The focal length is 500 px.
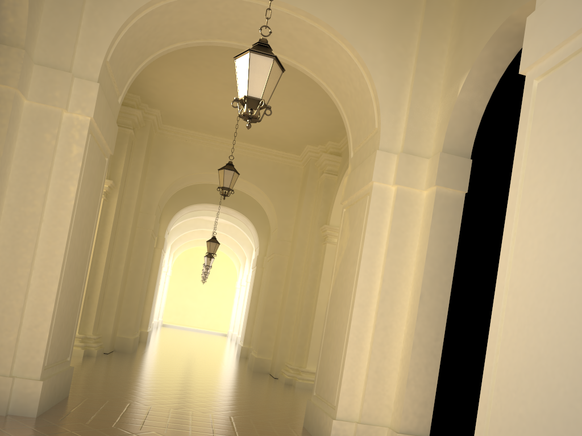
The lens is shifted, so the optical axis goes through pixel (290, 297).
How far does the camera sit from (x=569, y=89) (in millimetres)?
3053

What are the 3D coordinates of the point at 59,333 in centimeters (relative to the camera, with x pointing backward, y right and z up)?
(-628, -292, -46)

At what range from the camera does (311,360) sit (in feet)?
42.3

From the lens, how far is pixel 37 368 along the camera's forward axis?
18.9ft

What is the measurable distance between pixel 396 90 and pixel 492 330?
14.6 feet

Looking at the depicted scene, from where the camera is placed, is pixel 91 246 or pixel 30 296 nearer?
pixel 30 296

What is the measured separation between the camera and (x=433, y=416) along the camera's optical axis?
6.21 m

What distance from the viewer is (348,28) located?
6.58m

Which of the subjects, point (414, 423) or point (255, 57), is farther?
point (414, 423)

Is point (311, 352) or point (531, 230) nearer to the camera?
point (531, 230)

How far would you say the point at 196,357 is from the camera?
1596cm

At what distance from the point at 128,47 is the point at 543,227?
19.1ft

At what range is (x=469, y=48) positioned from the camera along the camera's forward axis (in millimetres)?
6084

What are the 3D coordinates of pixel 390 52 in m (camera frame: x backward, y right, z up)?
(-6.68, 1.33, 3.29)

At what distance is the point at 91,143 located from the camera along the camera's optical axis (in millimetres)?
6197

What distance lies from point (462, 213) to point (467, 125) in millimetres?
1119

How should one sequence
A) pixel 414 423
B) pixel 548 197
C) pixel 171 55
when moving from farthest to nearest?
pixel 171 55 → pixel 414 423 → pixel 548 197

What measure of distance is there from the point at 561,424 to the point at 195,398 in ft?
22.5

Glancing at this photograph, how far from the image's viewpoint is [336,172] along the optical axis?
13524 millimetres

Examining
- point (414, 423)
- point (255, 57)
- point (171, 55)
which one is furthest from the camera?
point (171, 55)

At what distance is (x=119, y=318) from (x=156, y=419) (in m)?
8.05

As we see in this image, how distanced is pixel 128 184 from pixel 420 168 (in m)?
9.09

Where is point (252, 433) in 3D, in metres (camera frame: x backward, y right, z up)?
(-6.72, -0.52, -1.84)
